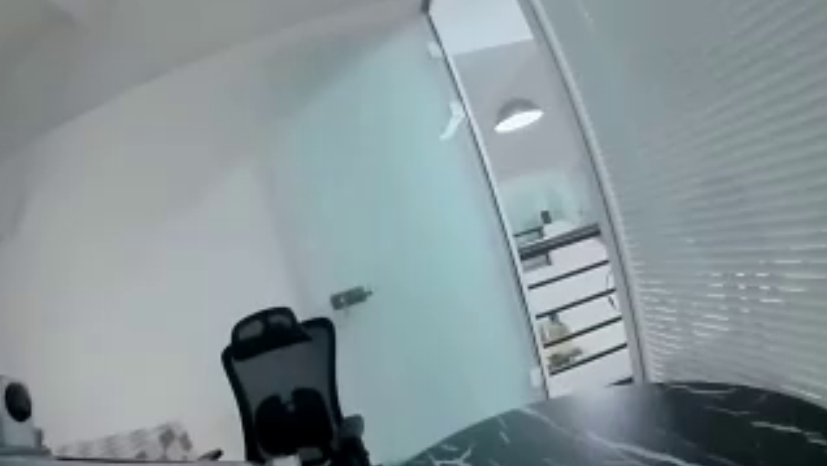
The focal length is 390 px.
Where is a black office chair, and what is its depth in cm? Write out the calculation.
Location: (284, 381)
Opposite edges: (274, 308), (288, 455)
Size in the image = √((288 - 274)² + (455 - 308)²) = 148 px
Real size ≈ 62.4 cm
Distance from the camera = focal length × real size / size in the image = 390 × 62.4 / 148 = 164.4 cm
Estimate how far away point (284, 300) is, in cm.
187.9
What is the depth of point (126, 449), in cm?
118.5
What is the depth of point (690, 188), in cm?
63.2
